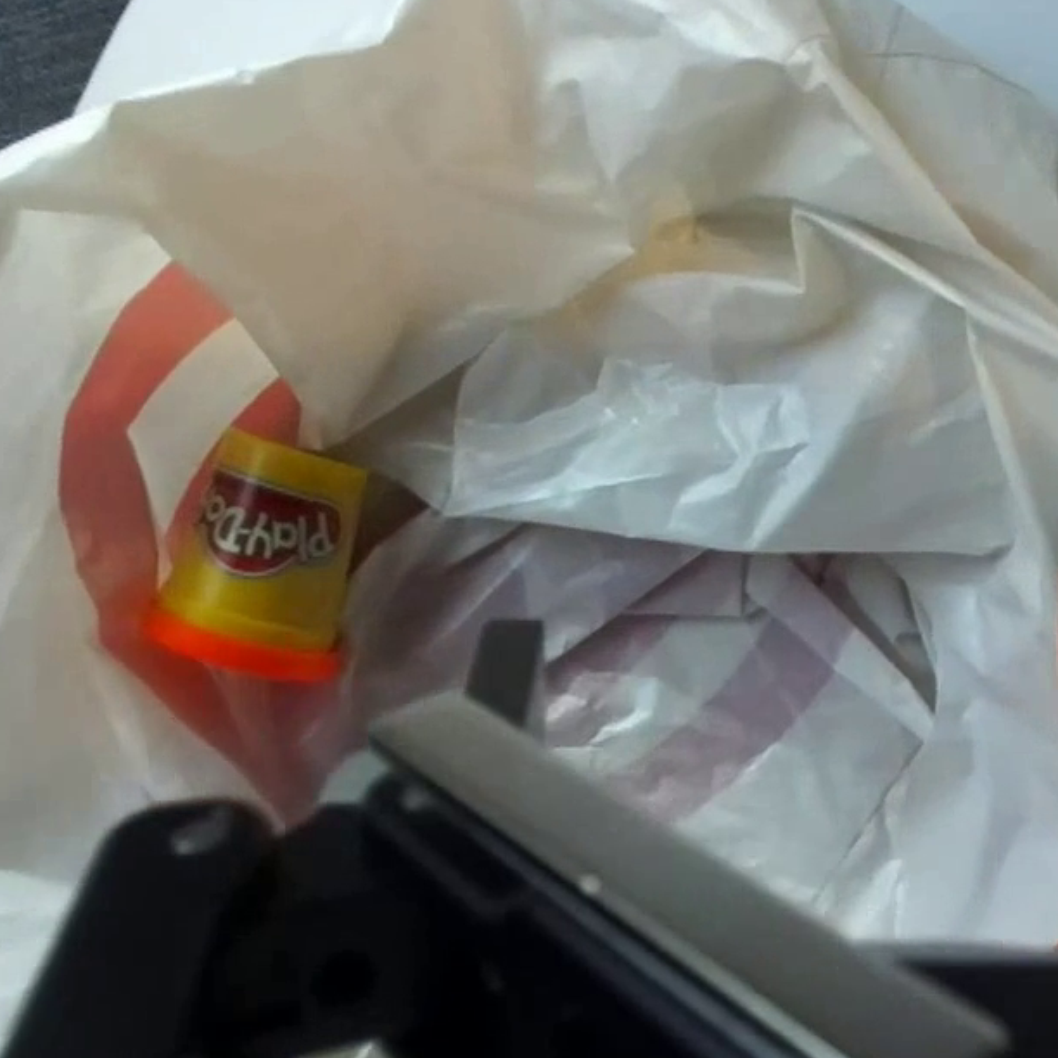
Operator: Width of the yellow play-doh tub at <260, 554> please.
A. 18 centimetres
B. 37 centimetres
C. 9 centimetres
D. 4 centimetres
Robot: D
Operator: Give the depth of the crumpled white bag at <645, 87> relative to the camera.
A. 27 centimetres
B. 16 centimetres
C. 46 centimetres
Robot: A
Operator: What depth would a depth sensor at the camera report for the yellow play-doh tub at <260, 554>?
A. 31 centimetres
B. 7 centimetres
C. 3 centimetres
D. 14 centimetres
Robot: A
